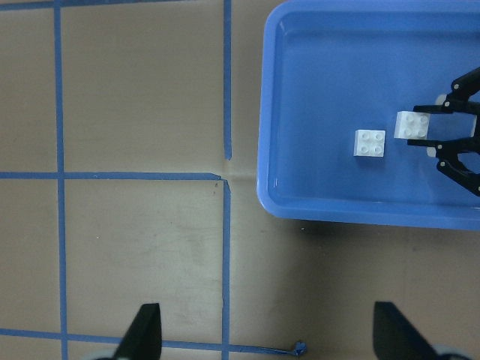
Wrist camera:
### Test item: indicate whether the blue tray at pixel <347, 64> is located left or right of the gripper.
right

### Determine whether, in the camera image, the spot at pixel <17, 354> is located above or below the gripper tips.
below

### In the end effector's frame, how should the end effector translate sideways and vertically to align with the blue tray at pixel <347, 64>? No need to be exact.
right 5in; up 7in

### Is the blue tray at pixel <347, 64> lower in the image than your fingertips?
no

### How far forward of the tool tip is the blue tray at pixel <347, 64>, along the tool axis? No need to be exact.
12in

